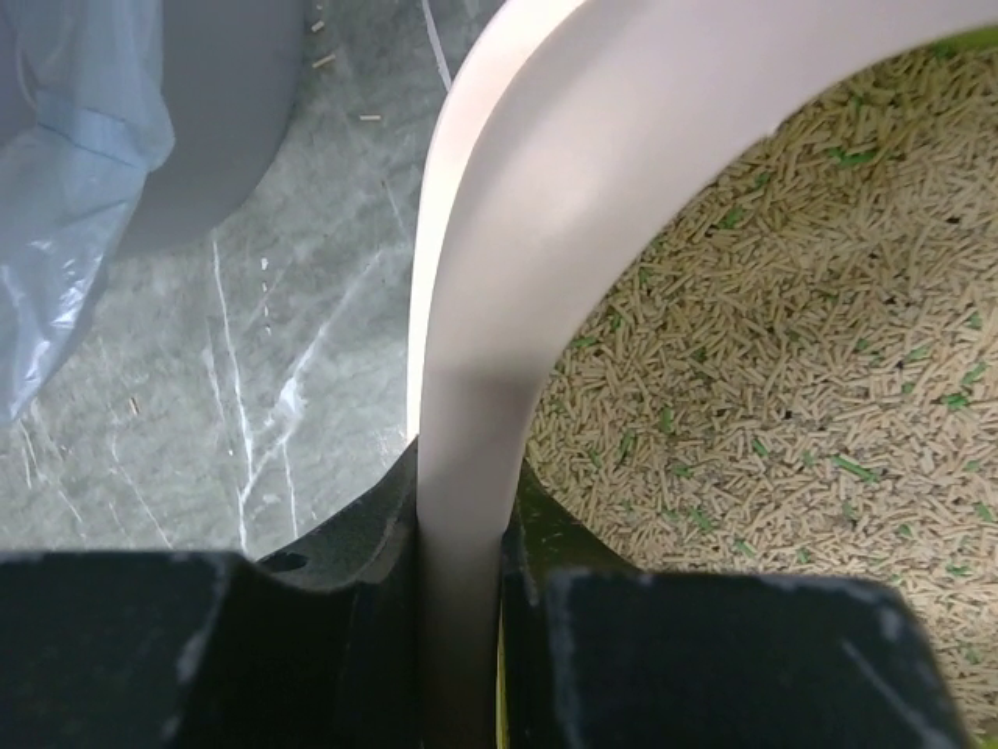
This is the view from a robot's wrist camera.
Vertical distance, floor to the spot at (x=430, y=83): 0.0 inches
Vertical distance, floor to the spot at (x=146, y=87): 5.2 inches
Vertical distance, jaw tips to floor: 4.0 inches
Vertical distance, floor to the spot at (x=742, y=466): 1.6 inches
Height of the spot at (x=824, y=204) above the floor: 1.4 inches
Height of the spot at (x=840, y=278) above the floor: 1.4 inches
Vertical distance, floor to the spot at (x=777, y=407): 1.5 inches
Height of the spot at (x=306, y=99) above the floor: 0.0 inches
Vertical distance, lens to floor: 9.2 inches
